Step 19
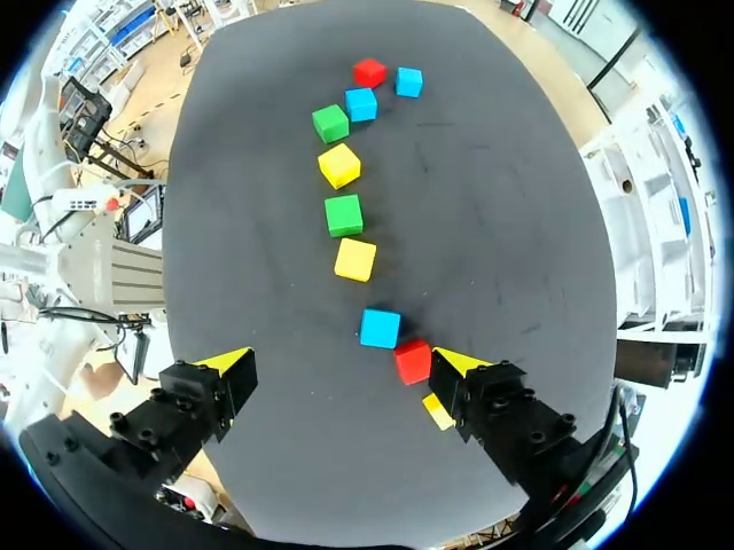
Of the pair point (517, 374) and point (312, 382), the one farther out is point (312, 382).
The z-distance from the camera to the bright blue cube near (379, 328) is 0.197 meters.
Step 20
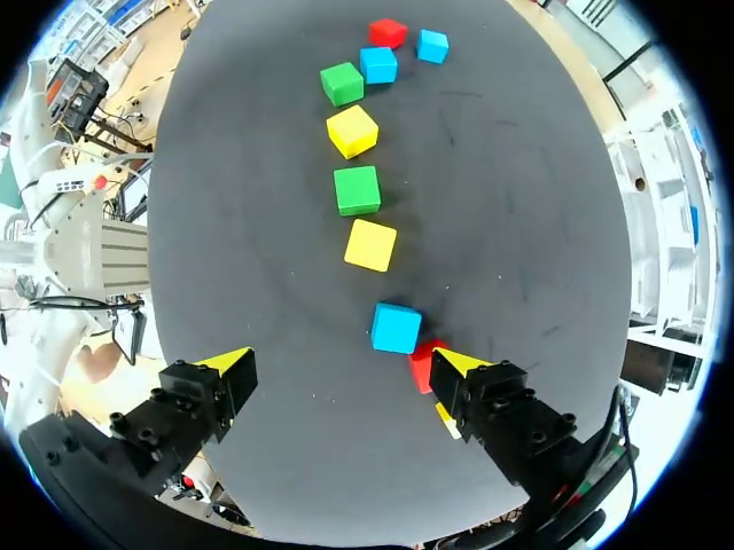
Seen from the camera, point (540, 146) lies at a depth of 0.187 meters.
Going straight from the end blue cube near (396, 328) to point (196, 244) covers 0.192 meters.
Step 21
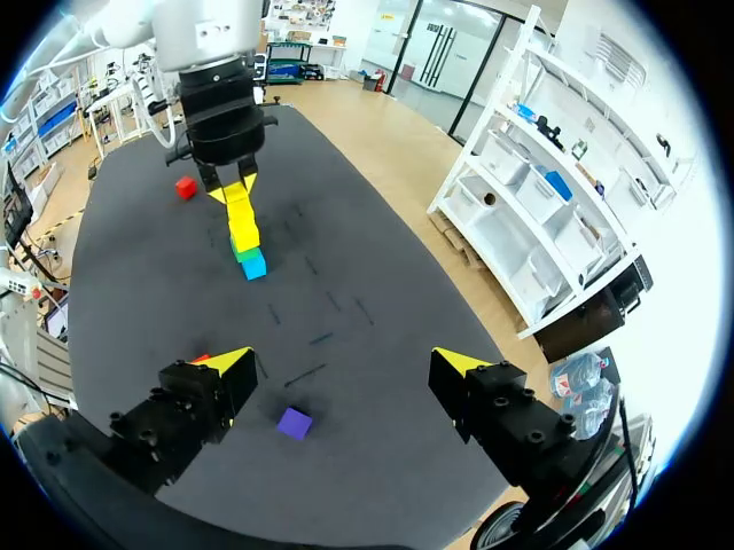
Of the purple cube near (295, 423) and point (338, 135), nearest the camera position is the purple cube near (295, 423).
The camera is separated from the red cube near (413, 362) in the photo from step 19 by 0.192 meters.
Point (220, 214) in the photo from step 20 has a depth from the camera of 0.196 meters.
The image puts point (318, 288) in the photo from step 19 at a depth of 0.230 meters.
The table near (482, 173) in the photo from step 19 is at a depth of 0.242 meters.
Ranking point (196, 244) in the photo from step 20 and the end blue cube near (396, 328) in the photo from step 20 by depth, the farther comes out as point (196, 244) in the photo from step 20.
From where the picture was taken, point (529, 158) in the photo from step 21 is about 1.008 meters away.
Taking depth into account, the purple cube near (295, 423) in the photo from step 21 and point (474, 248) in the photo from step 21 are 1.503 meters apart.
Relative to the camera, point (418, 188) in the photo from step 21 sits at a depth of 1.826 meters.
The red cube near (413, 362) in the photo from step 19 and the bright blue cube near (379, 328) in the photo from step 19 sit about 0.043 meters from each other.
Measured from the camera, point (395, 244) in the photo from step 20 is 0.191 meters away.
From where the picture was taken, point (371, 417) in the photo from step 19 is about 0.214 meters away.
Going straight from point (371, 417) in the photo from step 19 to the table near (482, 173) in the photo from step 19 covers 0.299 meters.
